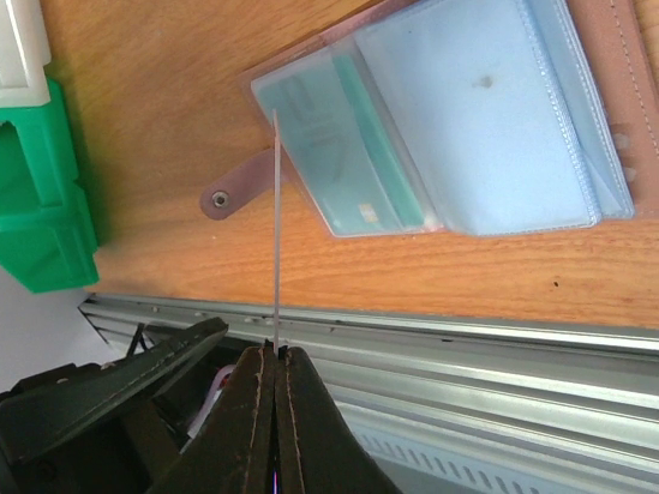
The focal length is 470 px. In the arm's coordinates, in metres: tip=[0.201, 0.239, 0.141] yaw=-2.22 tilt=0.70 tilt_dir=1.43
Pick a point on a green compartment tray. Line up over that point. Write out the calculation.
Green compartment tray: pixel (6, 187)
Where the gripper would land: (477, 109)
Gap right in the image ≈ -0.336 m
Gap up in the image ≈ -0.179 m
Image right, in the arm's axes = (cos(yaw), sin(yaw)) = (cos(-2.22), sin(-2.22)) = (-0.605, -0.797)
Image up, in the arm's axes = (-sin(yaw), cos(yaw)) = (0.797, -0.605)
Move = gap right × image right + gap up × image up = -0.336 × (-0.605, -0.797) + (-0.179) × (0.797, -0.605) = (0.061, 0.376) m
Target = tip + move = (0.201, 0.239) + (0.061, 0.376) = (0.262, 0.615) m
Distance to move = √(0.061² + 0.376²) = 0.381 m
Lined up before moving (within 0.02 m)? 0.381 ≥ 0.02, so no
